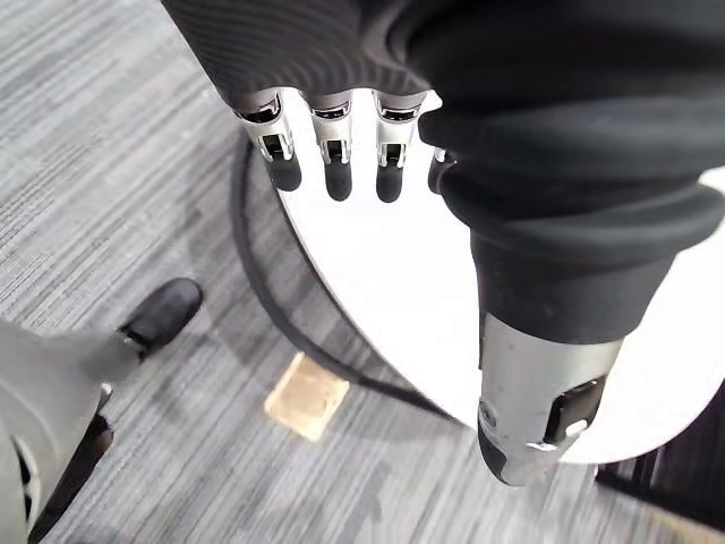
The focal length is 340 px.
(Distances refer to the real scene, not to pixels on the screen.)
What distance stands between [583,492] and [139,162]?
1.145 m

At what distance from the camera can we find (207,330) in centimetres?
55.4

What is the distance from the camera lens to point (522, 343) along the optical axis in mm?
78

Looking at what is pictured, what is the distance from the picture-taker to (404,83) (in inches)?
3.59

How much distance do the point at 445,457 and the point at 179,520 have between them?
465mm

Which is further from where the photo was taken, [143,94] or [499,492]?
[499,492]

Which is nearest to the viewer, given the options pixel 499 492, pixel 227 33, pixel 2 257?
pixel 227 33

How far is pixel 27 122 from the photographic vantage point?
19.79 inches

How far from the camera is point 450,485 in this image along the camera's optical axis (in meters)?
0.676

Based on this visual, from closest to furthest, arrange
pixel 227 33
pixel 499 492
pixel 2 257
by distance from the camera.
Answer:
pixel 227 33 → pixel 2 257 → pixel 499 492

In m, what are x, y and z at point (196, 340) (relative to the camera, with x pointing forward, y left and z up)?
(0.546, 0.280, -0.091)

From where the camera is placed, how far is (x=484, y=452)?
0.368ft

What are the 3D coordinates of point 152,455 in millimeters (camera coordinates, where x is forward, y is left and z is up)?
(506, 324, -252)

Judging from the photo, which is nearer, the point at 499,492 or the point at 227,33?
the point at 227,33

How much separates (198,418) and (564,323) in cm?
59.1

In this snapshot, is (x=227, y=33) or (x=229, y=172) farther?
(x=229, y=172)

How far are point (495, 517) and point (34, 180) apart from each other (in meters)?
0.998

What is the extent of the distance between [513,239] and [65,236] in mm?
650

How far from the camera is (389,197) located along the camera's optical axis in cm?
19.8

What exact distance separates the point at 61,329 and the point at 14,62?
41.5cm

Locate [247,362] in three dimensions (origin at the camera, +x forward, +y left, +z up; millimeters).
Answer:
(569, 207, -130)

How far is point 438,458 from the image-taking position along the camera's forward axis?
676 millimetres

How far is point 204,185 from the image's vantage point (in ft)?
1.904
